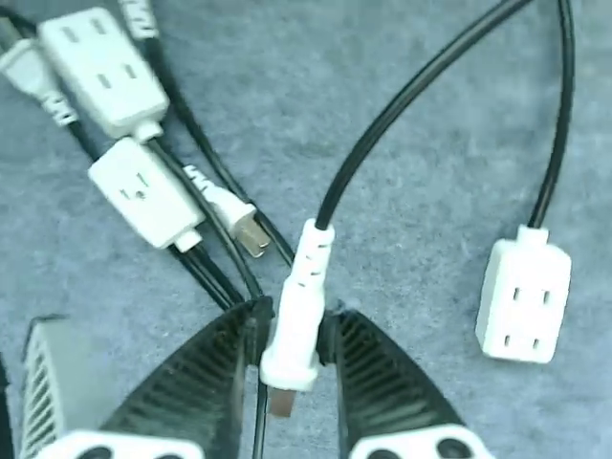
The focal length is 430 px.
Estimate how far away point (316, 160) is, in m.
0.202
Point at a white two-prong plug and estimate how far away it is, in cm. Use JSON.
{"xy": [292, 335], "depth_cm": 11.6}
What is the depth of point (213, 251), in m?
0.223
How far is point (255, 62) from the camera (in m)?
0.197
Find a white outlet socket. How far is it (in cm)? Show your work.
Pixel: (520, 292)
Opposite edges: (513, 360), (535, 228)
Size in pixels = sqrt((535 - 513)^2 + (360 - 228)^2) = 134 px
True size ≈ 5.7 cm
Distance = focal length * true size / size in pixels = 430 * 5.7 / 134 = 18.3 cm
